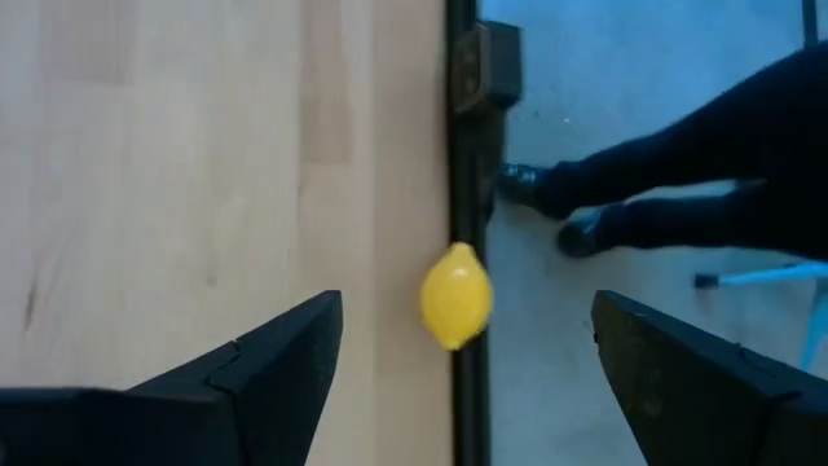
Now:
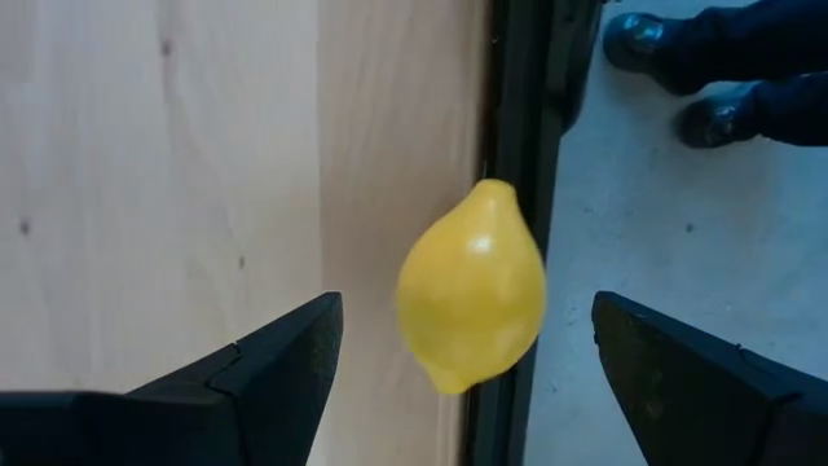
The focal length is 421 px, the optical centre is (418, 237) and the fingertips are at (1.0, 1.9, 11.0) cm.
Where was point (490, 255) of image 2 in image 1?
[465, 277]
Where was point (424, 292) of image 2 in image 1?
[433, 295]
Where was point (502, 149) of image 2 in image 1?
[462, 235]
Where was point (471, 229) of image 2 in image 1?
[455, 264]
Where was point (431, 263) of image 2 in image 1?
[436, 281]
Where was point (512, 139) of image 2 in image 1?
[466, 229]
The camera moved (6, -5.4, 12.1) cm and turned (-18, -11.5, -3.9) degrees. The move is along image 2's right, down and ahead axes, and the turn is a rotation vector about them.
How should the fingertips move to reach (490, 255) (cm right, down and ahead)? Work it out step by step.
In image 1: (465, 277)
Lens distortion: small
Without the rotation = (465, 277) rotated by (18, 11.5, 3.9) degrees = (558, 148)
Parallax in y = 148 - 255 = -107 px
Pixels from centre = 148 - 237 = -89 px
Depth = (focal length * move down - pixels from centre * move ahead) / parallax = (421 * (-5.4) - (-89) * 12.1) / (-107) = (-2273.4 - (-1076.9)) / (-107) = -1196.5 / (-107) = 11.2 cm
Right of the camera = (x - centre x) * depth / focal length = (490 - 418) * 11.2 / 421 = 1.9 cm
Down from the camera = (y - centre y) * depth / focal length = (255 - 237) * 11.2 / 421 = 0.5 cm
Offset = (right, down, depth) - fingertips = (1.9, 0.5, 11.2) - (1.0, 1.9, 11.0) = (0.9, -1.4, 0.2) cm
Would the fingertips close on that exact spot? maybe
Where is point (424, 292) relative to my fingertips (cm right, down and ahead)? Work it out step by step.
In image 1: (433, 295)
Lens distortion: small
Without the rotation = (433, 295) rotated by (18, 11.5, 3.9) degrees = (521, 165)
Parallax in y = 165 - 292 = -127 px
Pixels from centre = 165 - 237 = -72 px
Depth = (focal length * move down - pixels from centre * move ahead) / parallax = (421 * (-5.4) - (-72) * 12.1) / (-127) = (-2273.4 - (-871.2)) / (-127) = -1402.2 / (-127) = 11.0 cm
Right of the camera = (x - centre x) * depth / focal length = (424 - 418) * 11.0 / 421 = 0.2 cm
Down from the camera = (y - centre y) * depth / focal length = (292 - 237) * 11.0 / 421 = 1.4 cm
Offset = (right, down, depth) - fingertips = (0.2, 1.4, 11.0) - (1.0, 1.9, 11.0) = (-0.8, -0.5, 0.0) cm
Would the fingertips close on that exact spot? yes
